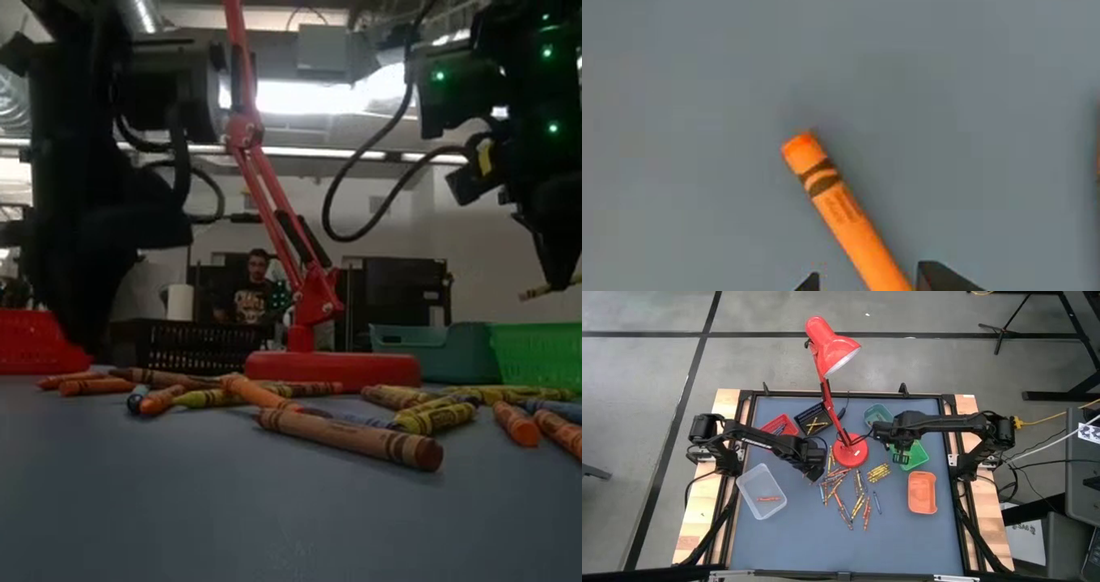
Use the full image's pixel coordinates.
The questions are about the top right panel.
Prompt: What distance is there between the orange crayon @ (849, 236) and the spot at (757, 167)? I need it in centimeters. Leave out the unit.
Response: 2.9

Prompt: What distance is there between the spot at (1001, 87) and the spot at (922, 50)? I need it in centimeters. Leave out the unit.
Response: 2.0

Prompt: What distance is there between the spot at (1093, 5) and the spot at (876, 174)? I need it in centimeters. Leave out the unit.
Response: 6.1

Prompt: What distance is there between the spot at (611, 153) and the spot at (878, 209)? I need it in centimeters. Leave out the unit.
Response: 7.1

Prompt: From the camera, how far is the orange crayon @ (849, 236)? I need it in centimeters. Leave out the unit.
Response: 12.5

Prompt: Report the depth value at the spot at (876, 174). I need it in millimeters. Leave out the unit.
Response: 131

